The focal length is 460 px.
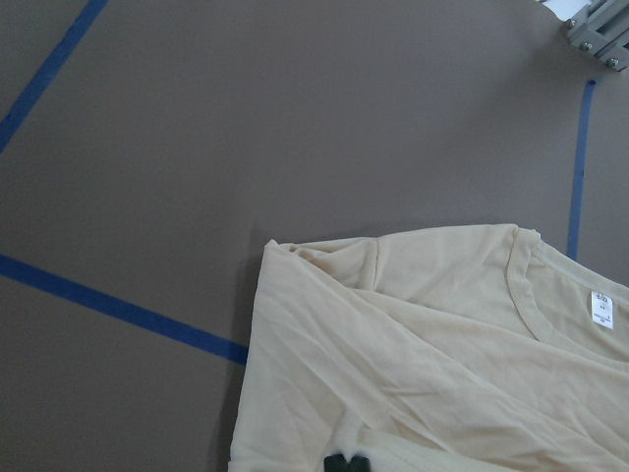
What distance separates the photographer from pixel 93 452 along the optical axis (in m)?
0.232

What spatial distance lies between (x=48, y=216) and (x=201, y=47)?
157 millimetres

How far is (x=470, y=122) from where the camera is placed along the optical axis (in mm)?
380

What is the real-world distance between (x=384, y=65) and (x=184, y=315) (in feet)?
0.825

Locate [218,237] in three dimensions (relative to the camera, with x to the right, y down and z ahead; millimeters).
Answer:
(-60, -1, 287)

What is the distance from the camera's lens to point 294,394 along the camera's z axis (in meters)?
0.263

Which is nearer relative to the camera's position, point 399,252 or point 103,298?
point 103,298

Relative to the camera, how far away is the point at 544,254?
356mm

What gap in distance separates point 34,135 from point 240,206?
0.128 meters

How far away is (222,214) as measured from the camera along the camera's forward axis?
29.2 centimetres

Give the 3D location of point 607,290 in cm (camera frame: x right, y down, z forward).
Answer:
(23.4, 4.2, 36.5)

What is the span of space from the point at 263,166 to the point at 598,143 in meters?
0.317

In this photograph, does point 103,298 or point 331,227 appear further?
point 331,227

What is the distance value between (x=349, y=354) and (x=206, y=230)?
4.57 inches

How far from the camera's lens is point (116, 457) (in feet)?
0.770

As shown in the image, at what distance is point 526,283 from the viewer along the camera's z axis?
1.124ft

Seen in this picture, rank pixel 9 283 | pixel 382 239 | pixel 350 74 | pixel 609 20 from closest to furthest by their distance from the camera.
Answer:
pixel 9 283, pixel 382 239, pixel 350 74, pixel 609 20

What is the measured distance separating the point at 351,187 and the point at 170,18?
0.177 m

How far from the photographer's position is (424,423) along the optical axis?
0.907ft

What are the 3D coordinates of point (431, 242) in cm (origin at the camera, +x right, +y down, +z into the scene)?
(8.3, 0.3, 32.6)

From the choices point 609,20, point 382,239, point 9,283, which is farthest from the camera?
point 609,20

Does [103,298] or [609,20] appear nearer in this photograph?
[103,298]

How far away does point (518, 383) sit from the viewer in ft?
1.023
